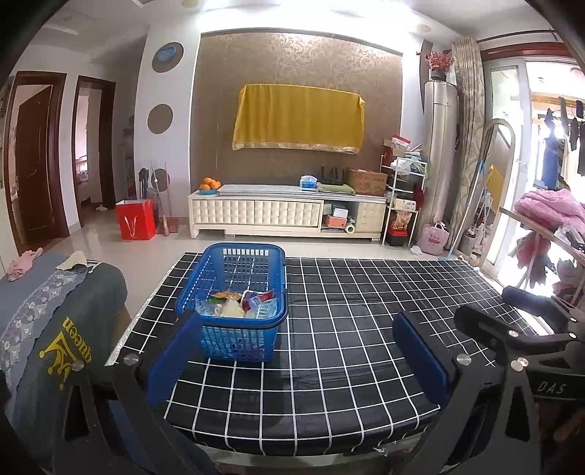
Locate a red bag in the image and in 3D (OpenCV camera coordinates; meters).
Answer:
(135, 219), at (-1.415, -0.224, 1.595)

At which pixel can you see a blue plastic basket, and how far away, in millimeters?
(234, 277), 551 millimeters

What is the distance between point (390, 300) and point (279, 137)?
1.702m

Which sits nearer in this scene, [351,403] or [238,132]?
[351,403]

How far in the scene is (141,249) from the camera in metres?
1.543

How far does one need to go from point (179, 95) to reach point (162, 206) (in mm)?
1131

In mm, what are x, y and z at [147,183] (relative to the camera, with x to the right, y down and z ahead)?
(-1480, -609, 1814)

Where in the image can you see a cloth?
(58, 313)

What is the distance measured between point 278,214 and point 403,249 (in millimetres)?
1159

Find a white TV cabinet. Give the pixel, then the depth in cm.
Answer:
[285,212], 181.0 cm

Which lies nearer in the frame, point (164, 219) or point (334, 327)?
point (334, 327)

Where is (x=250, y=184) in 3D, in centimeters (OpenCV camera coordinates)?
(-42.3, -55.3, 198.1)

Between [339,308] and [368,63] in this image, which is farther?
[368,63]

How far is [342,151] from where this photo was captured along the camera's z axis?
1870 millimetres

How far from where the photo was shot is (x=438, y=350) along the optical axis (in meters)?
0.070

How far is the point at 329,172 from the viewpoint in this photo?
78.36 inches

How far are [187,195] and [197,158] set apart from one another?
0.378 m

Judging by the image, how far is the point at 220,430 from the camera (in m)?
0.222

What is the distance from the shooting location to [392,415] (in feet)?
0.834

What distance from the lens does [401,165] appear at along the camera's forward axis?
167.2 cm

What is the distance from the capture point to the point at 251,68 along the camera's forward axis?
1556 mm
